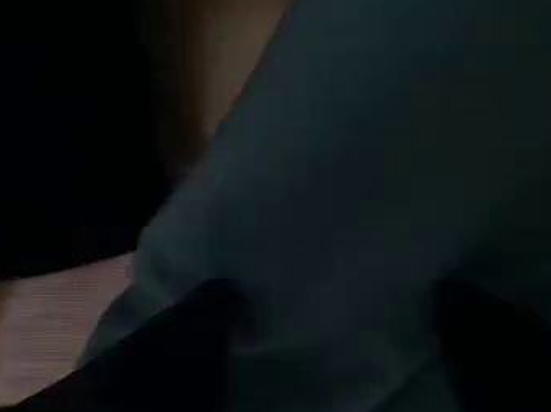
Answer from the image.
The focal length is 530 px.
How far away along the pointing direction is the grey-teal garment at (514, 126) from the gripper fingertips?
~0.9 centimetres.

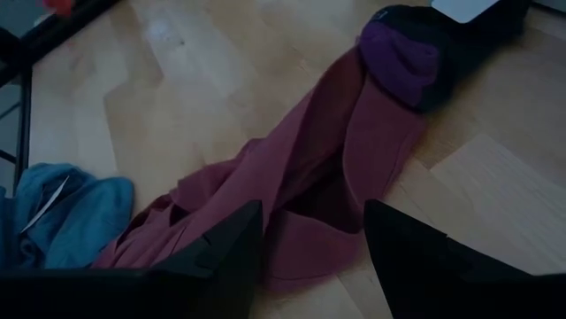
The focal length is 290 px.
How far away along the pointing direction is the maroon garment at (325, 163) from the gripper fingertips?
~6.9 centimetres.

